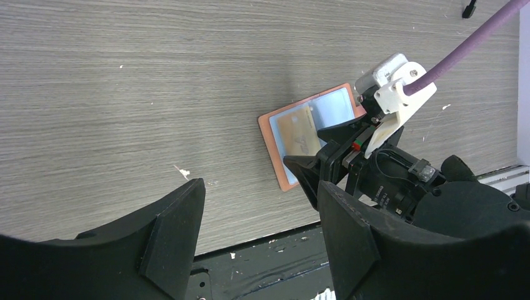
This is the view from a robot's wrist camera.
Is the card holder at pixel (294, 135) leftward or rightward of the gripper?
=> right
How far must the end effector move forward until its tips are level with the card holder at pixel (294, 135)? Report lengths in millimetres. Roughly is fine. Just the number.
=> 166
